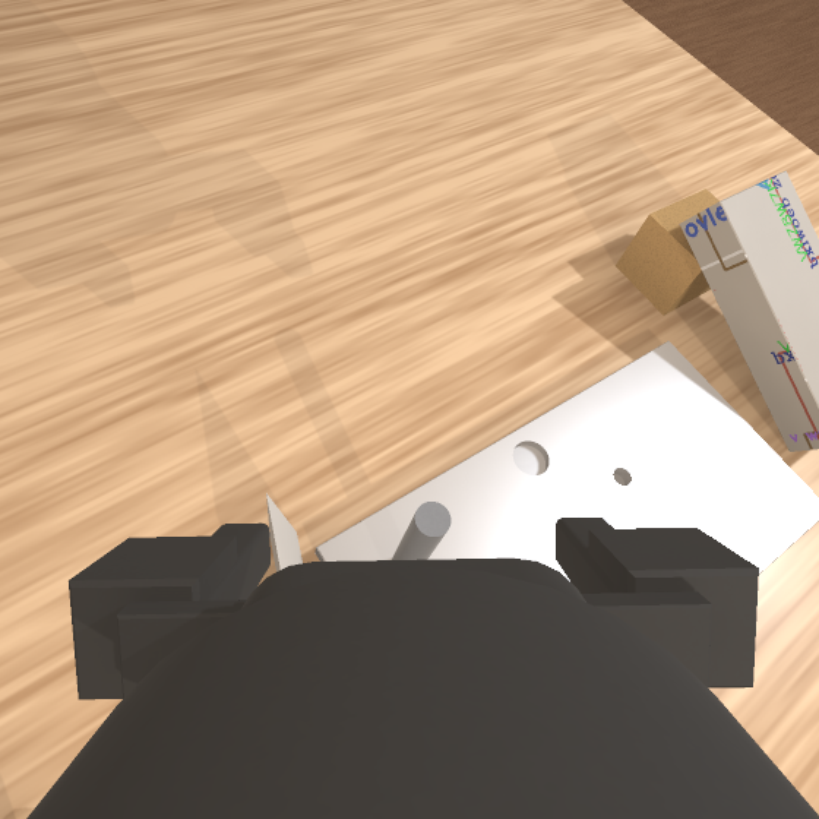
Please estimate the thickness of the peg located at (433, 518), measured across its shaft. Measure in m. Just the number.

0.012

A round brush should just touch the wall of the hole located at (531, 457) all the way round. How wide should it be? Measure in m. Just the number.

0.017

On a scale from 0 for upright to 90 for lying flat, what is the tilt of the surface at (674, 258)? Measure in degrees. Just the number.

0

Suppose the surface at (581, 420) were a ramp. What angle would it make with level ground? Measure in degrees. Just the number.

0

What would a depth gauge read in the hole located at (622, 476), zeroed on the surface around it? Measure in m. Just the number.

0.007

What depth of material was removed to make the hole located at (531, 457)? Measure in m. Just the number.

0.005

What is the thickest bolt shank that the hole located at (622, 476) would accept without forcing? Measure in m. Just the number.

0.009

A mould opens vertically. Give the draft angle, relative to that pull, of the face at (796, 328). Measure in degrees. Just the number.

67

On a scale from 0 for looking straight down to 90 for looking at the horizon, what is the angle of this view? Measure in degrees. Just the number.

31

